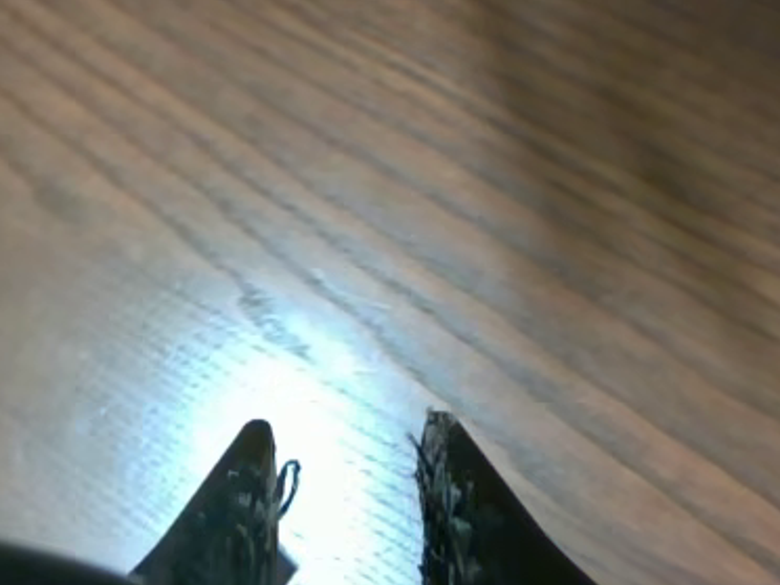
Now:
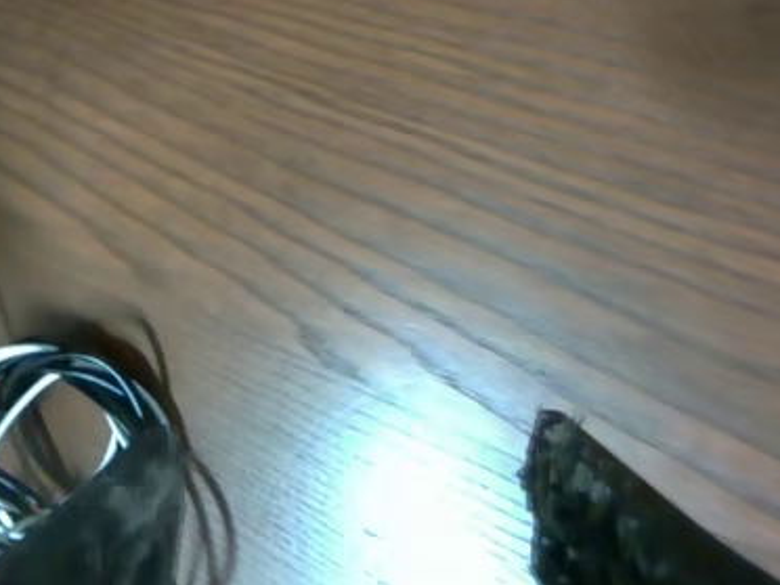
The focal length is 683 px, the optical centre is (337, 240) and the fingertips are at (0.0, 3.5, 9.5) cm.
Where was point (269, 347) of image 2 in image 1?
[202, 309]
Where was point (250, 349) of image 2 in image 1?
[178, 309]
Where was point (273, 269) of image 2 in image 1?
[221, 217]
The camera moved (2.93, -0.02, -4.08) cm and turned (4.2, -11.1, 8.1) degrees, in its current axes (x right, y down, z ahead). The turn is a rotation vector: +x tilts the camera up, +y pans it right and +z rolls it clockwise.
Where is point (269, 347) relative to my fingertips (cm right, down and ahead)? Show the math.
Match in image 1: (202, 309)
Lens distortion: small
Without the rotation = (202, 309) rotated by (-4.2, 11.1, -8.1) degrees = (349, 367)
Disparity in x = 349 - 269 = 80 px
Pixels from centre = 349 - 337 = 12 px
Depth = (focal length · move right - pixels from centre · move ahead) / disparity = (683 · 2.93 - 12 · (-4.08)) / 80 = (2001.19 - (-48.96)) / 80 = 2050.15 / 80 = 25.6 cm
Right of the camera = (x - centre x) · depth / focal length = (269 - 337) · 25.6 / 683 = -2.5 cm
Down from the camera = (y - centre y) · depth / focal length = (347 - 240) · 25.6 / 683 = 4.0 cm
From the fingertips = (right, down, depth) - fingertips = (-2.5, 4.0, 25.6) - (0.0, 3.5, 9.5) = (-2.5, 0.5, 16.1) cm
If I closed now, would that point be between the fingertips? no
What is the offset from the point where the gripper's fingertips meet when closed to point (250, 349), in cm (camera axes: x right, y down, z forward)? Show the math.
Match in image 1: (178, 309)
Lens distortion: small
Without the rotation = (178, 309) rotated by (-4.2, 11.1, -8.1) degrees = (326, 370)
Disparity in x = 326 - 250 = 76 px
Pixels from centre = 326 - 337 = -11 px
Depth = (focal length · move right - pixels from centre · move ahead) / disparity = (683 · 2.93 - (-11) · (-4.08)) / 76 = (2001.19 - 44.88) / 76 = 1956.31 / 76 = 25.7 cm
Right of the camera = (x - centre x) · depth / focal length = (250 - 337) · 25.7 / 683 = -3.3 cm
Down from the camera = (y - centre y) · depth / focal length = (349 - 240) · 25.7 / 683 = 4.1 cm
From the fingertips = (right, down, depth) - fingertips = (-3.3, 4.1, 25.7) - (0.0, 3.5, 9.5) = (-3.3, 0.6, 16.2) cm
If I closed now, would that point be between the fingertips? no
